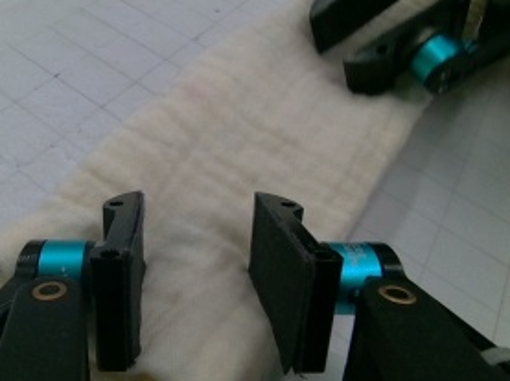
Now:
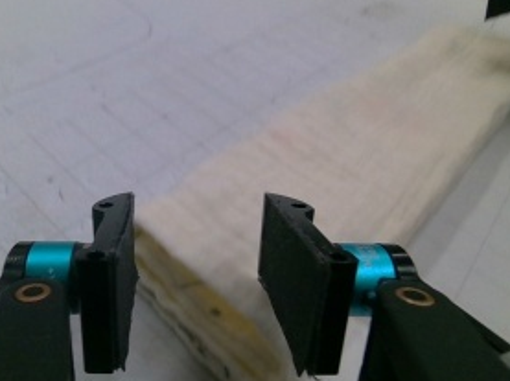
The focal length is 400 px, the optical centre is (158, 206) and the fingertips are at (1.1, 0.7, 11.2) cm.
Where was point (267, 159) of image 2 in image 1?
[186, 127]
